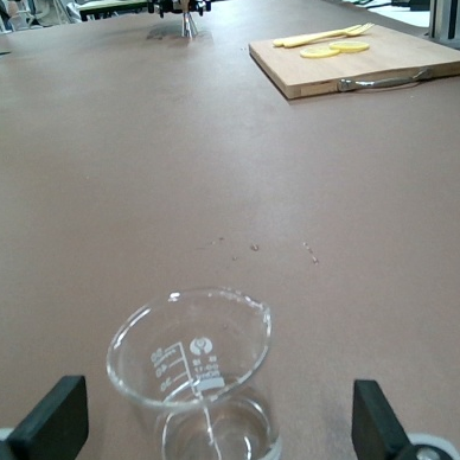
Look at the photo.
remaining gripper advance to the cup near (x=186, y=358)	2.5 centimeters
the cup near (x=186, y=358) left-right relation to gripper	left
